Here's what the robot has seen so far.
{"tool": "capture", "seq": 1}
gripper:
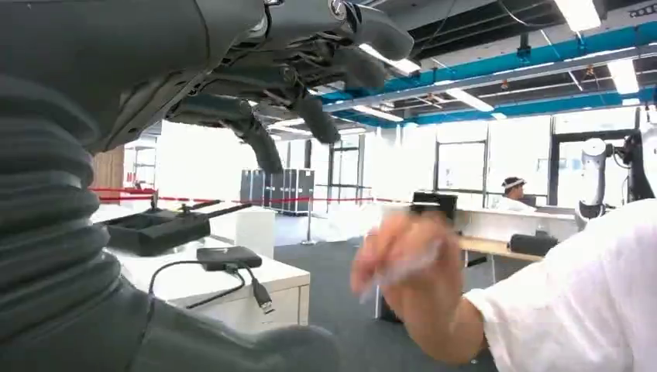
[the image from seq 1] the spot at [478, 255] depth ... 2.1 metres
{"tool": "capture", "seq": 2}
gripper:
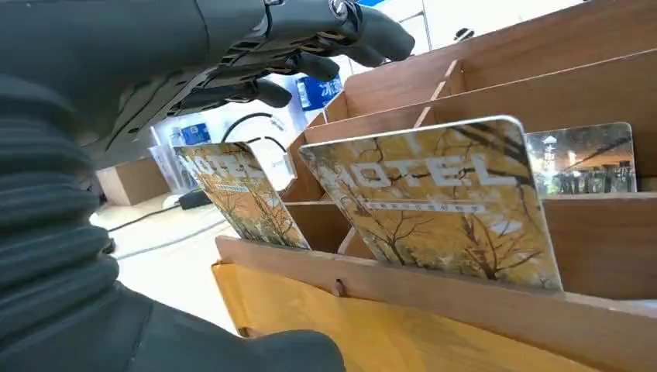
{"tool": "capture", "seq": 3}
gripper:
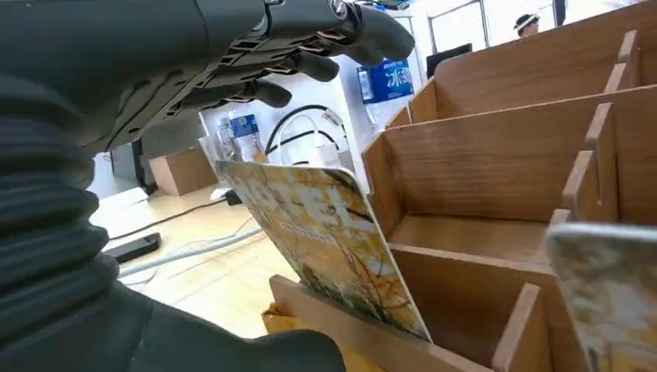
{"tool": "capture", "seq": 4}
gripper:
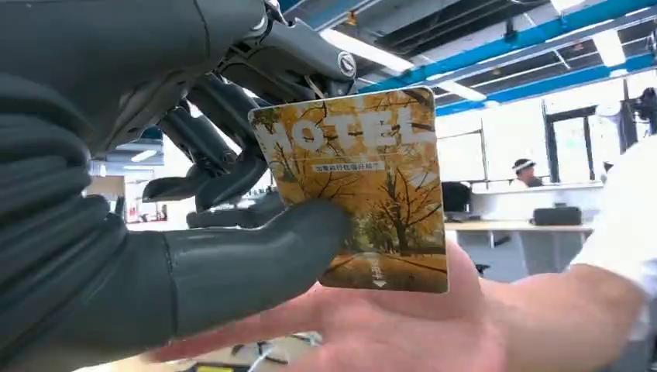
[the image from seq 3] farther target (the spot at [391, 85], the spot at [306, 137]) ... The spot at [306, 137]
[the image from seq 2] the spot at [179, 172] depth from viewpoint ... 0.8 metres
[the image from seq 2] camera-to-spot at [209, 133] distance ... 0.7 metres
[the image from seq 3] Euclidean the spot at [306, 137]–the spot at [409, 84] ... 0.2 metres
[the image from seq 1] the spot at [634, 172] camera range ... 1.3 metres
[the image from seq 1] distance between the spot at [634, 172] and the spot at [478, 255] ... 1.0 metres
